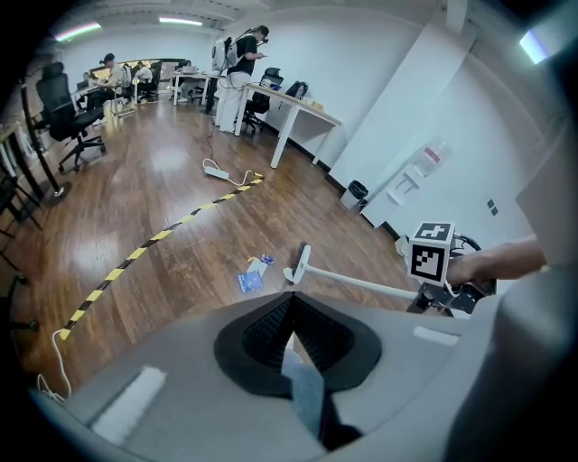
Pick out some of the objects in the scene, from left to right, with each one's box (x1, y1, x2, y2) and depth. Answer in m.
- white power strip: [204, 167, 229, 180]; 1.005 m
- black trash can: [340, 180, 368, 209]; 1.450 m

